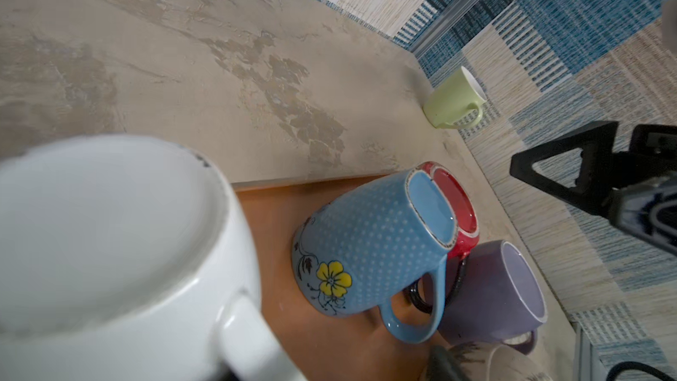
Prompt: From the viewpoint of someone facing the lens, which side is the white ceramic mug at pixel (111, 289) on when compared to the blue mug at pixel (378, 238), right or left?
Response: right

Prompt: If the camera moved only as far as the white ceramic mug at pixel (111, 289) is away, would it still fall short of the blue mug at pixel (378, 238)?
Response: yes

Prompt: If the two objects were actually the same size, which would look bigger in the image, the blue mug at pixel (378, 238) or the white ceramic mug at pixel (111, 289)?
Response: the white ceramic mug

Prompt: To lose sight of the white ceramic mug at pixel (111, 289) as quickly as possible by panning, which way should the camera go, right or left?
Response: right

